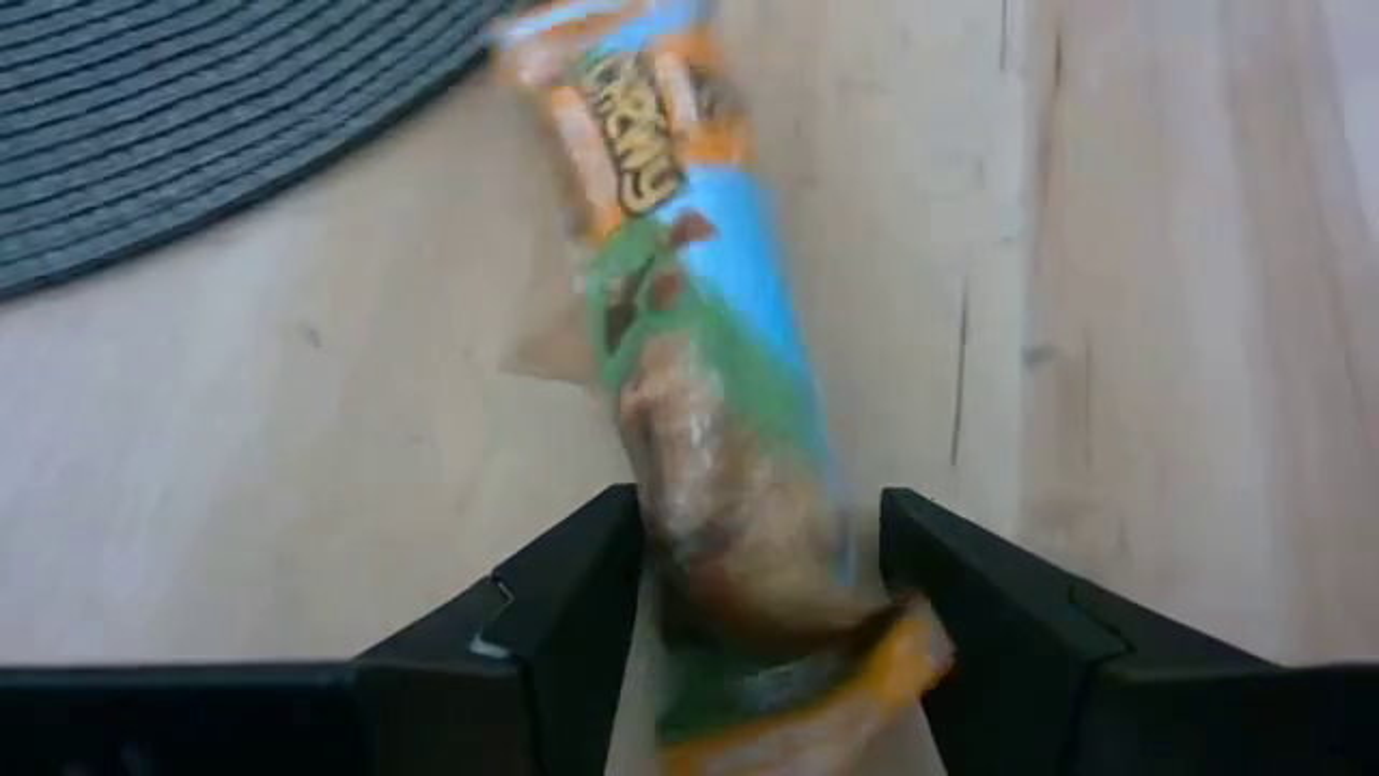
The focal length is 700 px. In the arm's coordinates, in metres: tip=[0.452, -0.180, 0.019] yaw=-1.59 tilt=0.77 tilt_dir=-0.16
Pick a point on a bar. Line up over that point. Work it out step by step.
Bar: pixel (722, 389)
Spot straight below the gripper: (759, 517)
Gap right in the image ≈ -0.009 m
Gap up in the image ≈ 0.012 m
Image right, in the arm's axes = (cos(yaw), sin(yaw)) = (cos(-1.59), sin(-1.59)) = (-0.019, -1.000)
Image up, in the arm's axes = (-sin(yaw), cos(yaw)) = (1.000, -0.019)
Move = gap right × image right + gap up × image up = -0.009 × (-0.019, -1.000) + 0.012 × (1.000, -0.019) = (0.012, 0.009) m
New position = tip + move = (0.452, -0.180) + (0.012, 0.009) = (0.464, -0.171) m
Distance to move = √(0.012² + 0.009²) = 0.015 m
Lined up before the move (within 0.02 m)? 0.015 < 0.02, so yes
